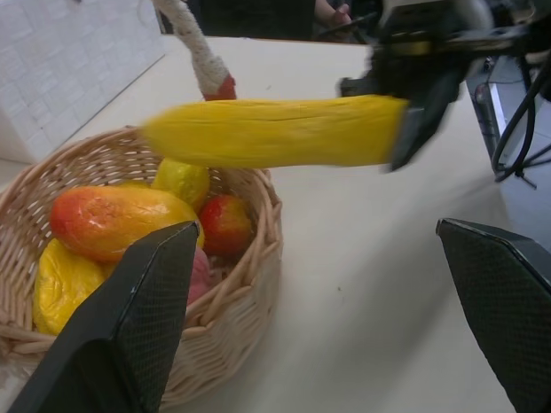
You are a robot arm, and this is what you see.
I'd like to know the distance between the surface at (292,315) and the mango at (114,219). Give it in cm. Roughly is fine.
15 centimetres.
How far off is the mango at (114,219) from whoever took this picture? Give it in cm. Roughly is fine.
24 centimetres.
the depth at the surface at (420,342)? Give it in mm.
252 millimetres.
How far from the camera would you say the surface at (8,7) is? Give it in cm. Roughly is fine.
37 centimetres.
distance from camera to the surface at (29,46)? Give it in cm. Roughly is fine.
40 centimetres.
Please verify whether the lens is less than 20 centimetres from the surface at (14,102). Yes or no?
No.
